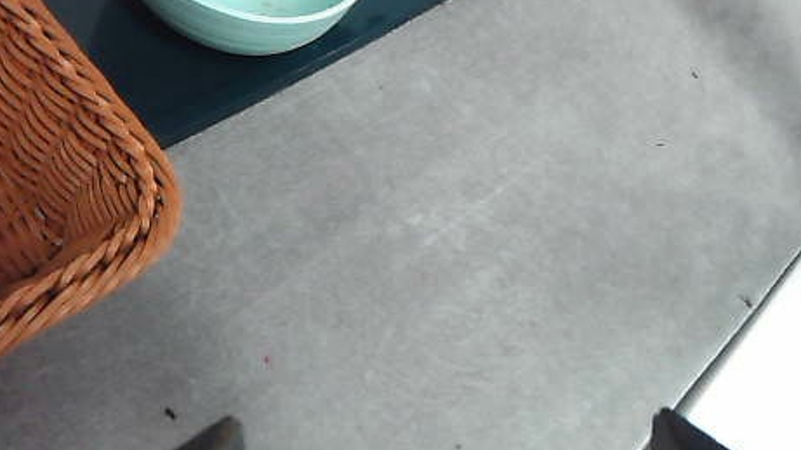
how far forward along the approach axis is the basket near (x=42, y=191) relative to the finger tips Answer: 19.1 centimetres
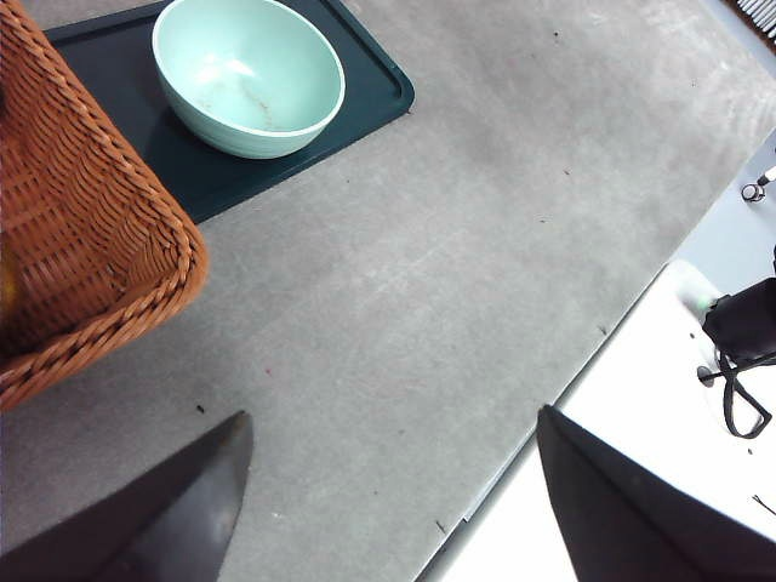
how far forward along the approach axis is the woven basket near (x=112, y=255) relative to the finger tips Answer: 19.1 centimetres
